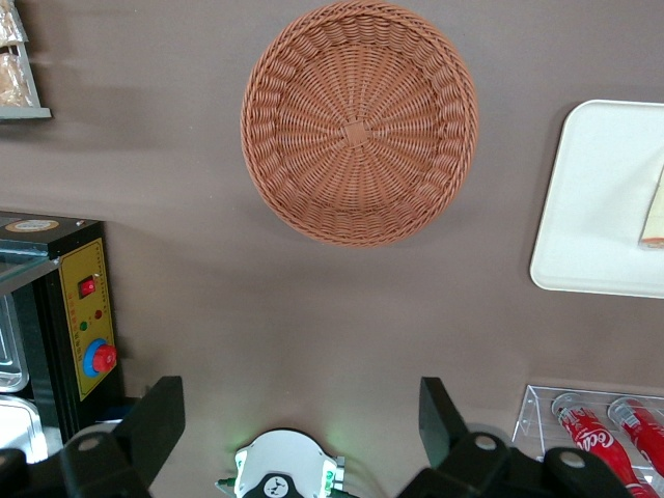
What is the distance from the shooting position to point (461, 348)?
0.650 meters

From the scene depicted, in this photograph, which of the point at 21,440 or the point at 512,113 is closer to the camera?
the point at 512,113

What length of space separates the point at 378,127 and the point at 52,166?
48.2 cm

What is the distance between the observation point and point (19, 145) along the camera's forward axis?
0.585 metres

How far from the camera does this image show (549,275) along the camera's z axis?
596mm

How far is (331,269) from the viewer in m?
0.619

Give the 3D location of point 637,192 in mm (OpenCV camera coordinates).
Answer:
(414, -85, 547)

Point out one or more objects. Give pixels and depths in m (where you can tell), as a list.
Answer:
- tray (602, 197): 0.552 m
- sandwich (653, 213)

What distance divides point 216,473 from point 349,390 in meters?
0.332

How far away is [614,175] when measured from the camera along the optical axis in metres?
0.542

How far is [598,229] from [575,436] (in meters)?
0.308

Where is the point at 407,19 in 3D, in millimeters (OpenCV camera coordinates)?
(82, -268, 456)

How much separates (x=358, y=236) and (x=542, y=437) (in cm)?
48.9

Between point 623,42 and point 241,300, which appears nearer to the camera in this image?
point 623,42

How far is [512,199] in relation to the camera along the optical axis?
56.4 cm

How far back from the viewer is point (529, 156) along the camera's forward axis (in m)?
0.542

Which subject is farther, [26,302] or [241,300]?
[241,300]

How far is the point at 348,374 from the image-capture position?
0.681m
